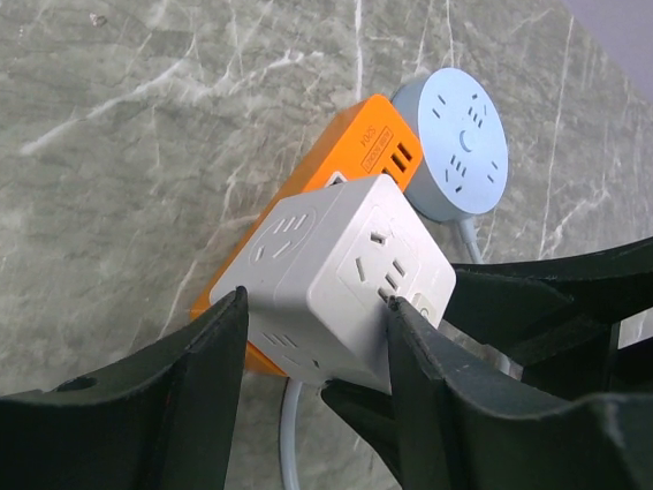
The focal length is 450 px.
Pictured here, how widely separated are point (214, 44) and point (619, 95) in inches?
22.66

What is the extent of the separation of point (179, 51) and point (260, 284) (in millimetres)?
135

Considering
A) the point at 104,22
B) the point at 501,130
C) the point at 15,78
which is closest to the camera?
the point at 15,78

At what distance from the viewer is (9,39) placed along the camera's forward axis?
0.571 ft

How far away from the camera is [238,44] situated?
0.774ft

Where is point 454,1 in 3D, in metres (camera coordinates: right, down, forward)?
(0.104, -0.198, 0.365)

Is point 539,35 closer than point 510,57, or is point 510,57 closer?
point 510,57

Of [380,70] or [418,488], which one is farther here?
[380,70]

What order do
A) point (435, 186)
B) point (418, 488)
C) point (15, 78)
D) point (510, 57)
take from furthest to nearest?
point (510, 57) > point (435, 186) > point (15, 78) > point (418, 488)

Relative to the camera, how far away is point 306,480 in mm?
230

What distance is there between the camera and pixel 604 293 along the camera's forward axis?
16.1 centimetres

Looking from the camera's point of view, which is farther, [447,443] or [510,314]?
[510,314]

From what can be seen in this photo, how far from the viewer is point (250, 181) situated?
0.757 feet

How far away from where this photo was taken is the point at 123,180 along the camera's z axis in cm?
19.3

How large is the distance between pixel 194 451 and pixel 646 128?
76.8 centimetres

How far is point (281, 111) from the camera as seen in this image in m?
0.25

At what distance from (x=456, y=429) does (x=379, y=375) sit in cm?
8.3

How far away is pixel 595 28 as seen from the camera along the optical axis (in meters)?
0.53

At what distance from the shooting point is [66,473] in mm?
53

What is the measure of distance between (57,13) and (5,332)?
0.419 ft

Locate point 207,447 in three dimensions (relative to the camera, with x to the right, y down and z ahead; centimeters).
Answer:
(-2.6, 4.5, 9.9)

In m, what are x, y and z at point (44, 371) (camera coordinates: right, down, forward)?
(-0.105, 0.047, 0.168)

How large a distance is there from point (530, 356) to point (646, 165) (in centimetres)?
57.8
